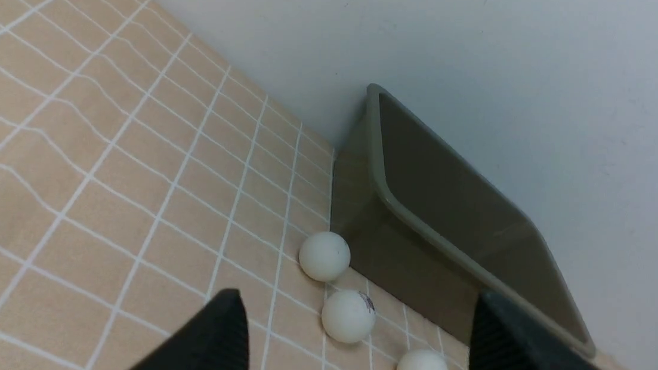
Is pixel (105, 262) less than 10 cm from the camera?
nope
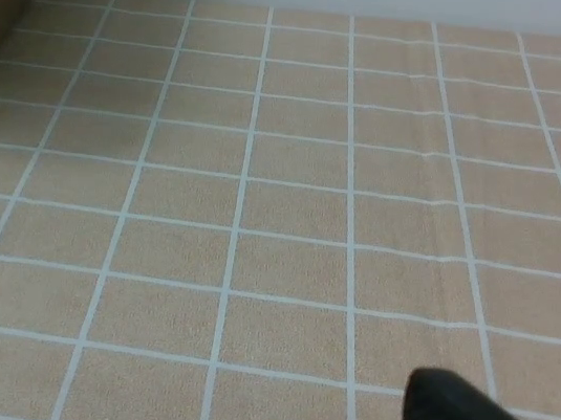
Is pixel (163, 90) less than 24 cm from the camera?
nope
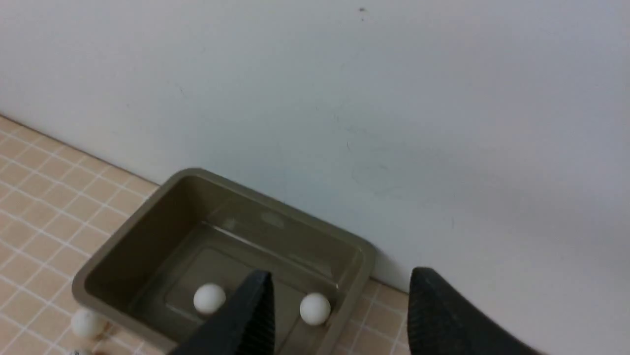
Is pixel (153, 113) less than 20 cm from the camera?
nope
